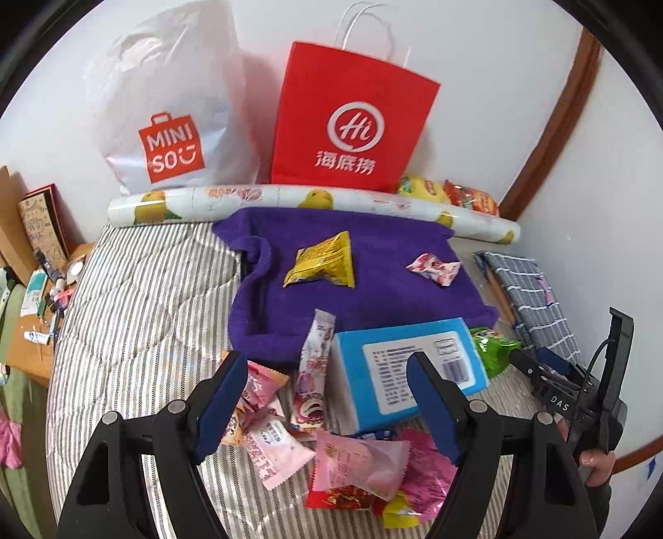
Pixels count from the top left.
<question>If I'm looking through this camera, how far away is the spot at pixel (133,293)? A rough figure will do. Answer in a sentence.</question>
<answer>The camera is 248 millimetres from the spot at pixel (133,293).</answer>
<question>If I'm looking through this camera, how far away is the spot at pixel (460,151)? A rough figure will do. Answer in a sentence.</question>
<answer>The camera is 488 millimetres from the spot at pixel (460,151).</answer>
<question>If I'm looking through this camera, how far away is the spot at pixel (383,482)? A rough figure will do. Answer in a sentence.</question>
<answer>The camera is 145 millimetres from the spot at pixel (383,482).</answer>
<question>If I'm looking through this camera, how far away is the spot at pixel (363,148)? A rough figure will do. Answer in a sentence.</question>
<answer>The camera is 351 millimetres from the spot at pixel (363,148).</answer>
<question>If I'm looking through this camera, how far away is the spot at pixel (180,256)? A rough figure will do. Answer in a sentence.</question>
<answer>The camera is 298 millimetres from the spot at pixel (180,256).</answer>
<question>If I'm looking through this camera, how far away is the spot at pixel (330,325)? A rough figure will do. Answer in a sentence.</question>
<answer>The camera is 229 millimetres from the spot at pixel (330,325).</answer>
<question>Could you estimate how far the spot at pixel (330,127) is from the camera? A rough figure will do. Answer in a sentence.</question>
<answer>It's roughly 318 millimetres from the lens.</answer>
